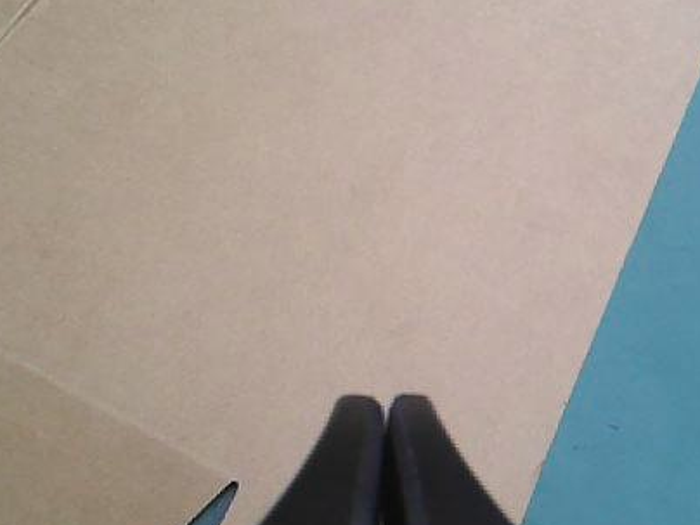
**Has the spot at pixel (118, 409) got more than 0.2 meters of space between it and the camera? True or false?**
True.

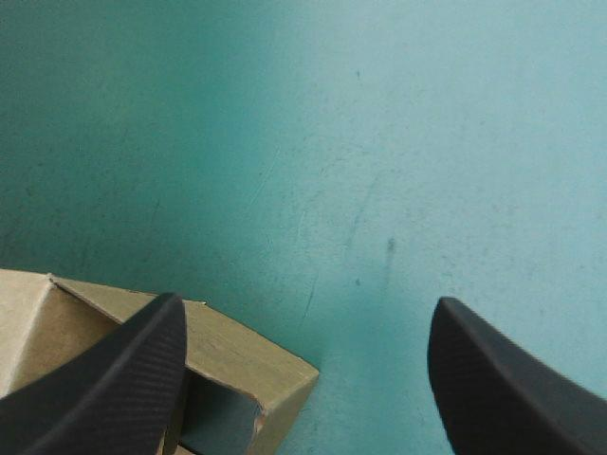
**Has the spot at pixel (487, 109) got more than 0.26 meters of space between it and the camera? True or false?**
True.

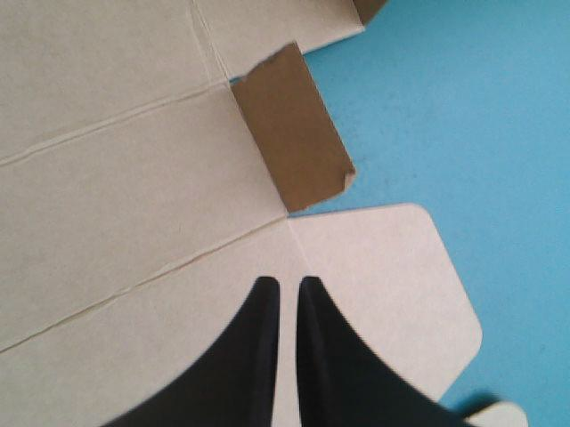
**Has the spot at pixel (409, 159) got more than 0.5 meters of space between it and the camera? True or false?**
False.

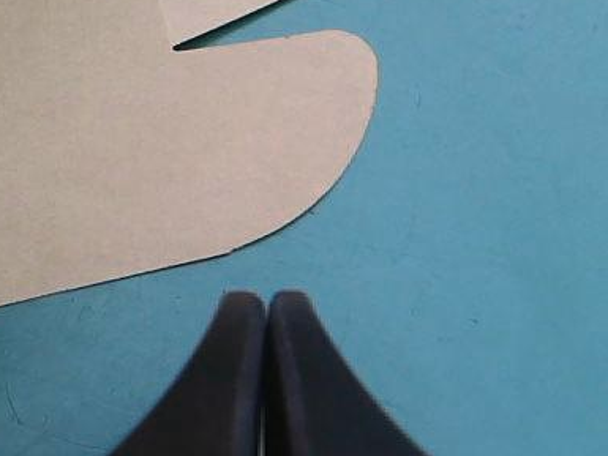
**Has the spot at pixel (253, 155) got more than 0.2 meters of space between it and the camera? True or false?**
True.

